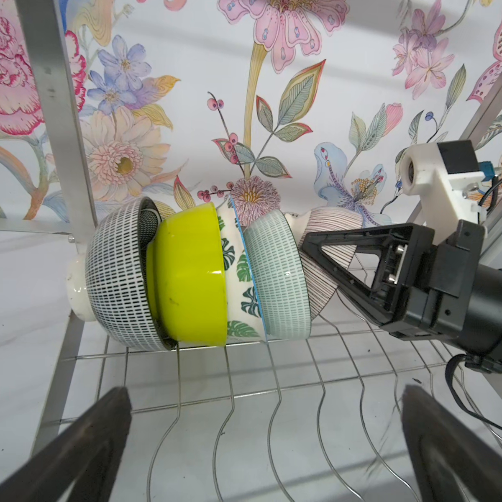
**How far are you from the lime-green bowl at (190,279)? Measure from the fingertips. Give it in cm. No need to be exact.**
11cm

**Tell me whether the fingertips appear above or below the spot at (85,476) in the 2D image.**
above

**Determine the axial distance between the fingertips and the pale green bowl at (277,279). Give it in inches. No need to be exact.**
4in

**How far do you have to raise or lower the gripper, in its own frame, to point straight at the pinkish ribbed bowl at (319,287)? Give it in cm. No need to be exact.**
down: 4cm

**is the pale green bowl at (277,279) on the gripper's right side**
yes

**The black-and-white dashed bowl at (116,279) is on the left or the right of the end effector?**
left

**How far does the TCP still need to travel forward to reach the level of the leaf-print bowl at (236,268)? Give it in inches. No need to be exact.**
4in

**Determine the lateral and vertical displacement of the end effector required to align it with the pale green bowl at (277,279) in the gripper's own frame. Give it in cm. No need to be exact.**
right: 1cm, then down: 3cm

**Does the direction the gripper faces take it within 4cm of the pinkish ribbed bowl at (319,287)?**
no

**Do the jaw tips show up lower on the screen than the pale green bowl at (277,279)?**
yes

